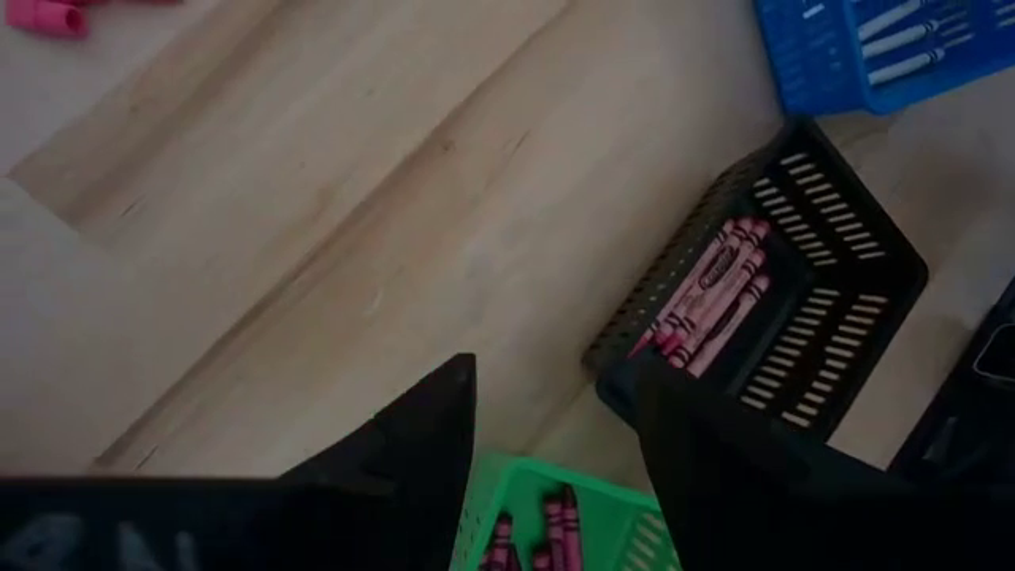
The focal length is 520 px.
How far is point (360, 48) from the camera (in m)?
0.220
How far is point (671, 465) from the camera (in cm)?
8.6
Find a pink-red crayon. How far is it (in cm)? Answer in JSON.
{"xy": [755, 291], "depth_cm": 27.4}
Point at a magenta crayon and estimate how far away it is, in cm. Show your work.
Location: (717, 267)
Edges: (657, 343), (753, 218)
Size in pixels = √((753 - 657)² + (343 - 218)²) = 158 px
True size ≈ 8.5 cm
Distance = focal length · true size / size in pixels = 520 · 8.5 / 158 = 28.0 cm
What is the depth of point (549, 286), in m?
0.249
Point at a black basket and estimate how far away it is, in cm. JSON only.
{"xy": [795, 364], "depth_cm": 26.5}
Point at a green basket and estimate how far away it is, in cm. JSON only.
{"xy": [625, 533], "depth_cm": 26.1}
